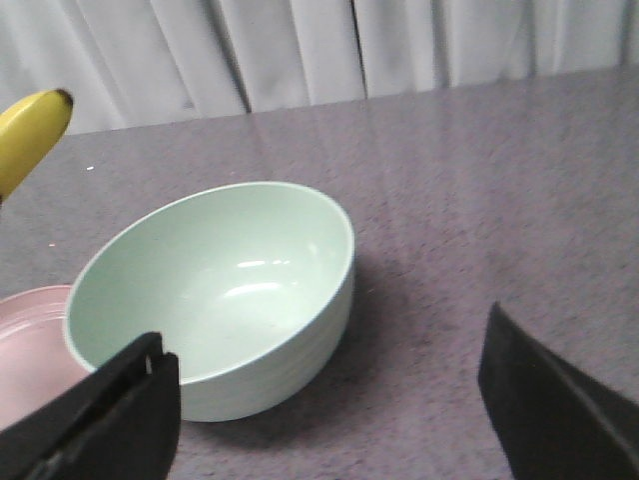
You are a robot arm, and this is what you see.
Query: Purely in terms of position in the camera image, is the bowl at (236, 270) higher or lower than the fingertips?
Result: higher
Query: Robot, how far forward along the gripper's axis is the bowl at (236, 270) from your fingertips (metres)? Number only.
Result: 0.292
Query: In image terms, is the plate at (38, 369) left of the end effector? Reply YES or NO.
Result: YES
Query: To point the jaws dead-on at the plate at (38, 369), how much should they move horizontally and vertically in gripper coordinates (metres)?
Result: left: 0.242; down: 0.190
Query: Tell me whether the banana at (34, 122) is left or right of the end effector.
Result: left
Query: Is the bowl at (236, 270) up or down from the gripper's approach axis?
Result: down
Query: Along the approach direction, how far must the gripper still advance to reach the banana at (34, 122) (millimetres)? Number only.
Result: 219
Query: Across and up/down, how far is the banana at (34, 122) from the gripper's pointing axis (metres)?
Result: left: 0.183; up: 0.023
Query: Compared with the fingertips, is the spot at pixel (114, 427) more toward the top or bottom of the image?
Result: bottom
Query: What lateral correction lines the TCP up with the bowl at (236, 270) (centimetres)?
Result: left: 7.6
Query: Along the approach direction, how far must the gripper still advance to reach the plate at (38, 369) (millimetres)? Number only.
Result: 255
